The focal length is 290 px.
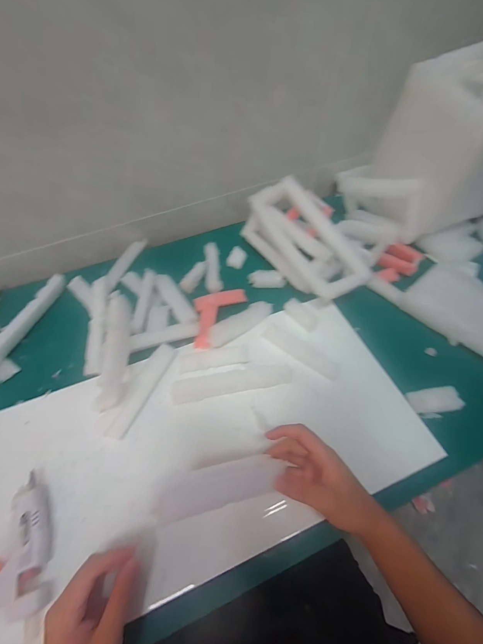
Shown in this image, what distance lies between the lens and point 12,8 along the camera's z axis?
1.210 feet

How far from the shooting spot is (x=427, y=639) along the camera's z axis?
0.306 metres

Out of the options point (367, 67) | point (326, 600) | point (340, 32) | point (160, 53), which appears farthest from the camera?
point (367, 67)

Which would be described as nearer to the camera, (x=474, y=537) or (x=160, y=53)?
(x=160, y=53)

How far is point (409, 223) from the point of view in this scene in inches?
21.61

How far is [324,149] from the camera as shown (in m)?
0.681

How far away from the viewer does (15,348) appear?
1.627 ft

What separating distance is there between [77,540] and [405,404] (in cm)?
45.8

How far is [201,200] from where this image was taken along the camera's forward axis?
25.74 inches

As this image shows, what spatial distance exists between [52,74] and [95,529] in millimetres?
632

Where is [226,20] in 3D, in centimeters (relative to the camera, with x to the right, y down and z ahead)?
(-2.4, -46.2, 44.6)

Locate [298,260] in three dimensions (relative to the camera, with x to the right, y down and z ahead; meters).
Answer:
(0.103, -0.111, 0.523)

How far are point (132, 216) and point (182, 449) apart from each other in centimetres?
49.3

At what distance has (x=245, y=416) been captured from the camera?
0.418 m

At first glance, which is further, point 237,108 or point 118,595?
point 237,108

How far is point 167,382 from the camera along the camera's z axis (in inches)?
17.59

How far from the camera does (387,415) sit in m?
0.413

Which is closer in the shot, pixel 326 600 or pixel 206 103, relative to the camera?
pixel 326 600

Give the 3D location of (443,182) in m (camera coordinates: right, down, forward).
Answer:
(0.348, -0.239, 0.500)

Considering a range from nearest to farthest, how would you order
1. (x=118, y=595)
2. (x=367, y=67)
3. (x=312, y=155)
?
(x=118, y=595), (x=367, y=67), (x=312, y=155)

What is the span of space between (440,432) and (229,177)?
24.29 inches

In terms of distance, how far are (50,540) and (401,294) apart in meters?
0.621

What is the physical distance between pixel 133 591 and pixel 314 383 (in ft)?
1.086
